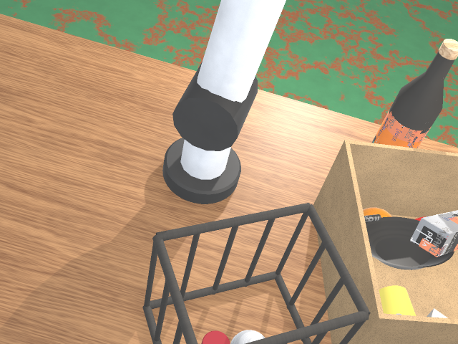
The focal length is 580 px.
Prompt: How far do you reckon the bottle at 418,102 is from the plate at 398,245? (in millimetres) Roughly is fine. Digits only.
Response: 236

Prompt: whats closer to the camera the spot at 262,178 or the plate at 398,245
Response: plate at 398,245

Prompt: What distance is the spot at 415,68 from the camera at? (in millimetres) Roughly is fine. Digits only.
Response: 2509

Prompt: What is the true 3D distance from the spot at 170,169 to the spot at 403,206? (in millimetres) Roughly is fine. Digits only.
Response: 415

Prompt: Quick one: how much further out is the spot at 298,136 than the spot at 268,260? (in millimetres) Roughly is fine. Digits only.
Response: 198

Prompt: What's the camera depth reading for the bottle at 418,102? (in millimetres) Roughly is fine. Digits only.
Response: 946

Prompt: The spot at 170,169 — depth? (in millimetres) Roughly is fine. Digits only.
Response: 977

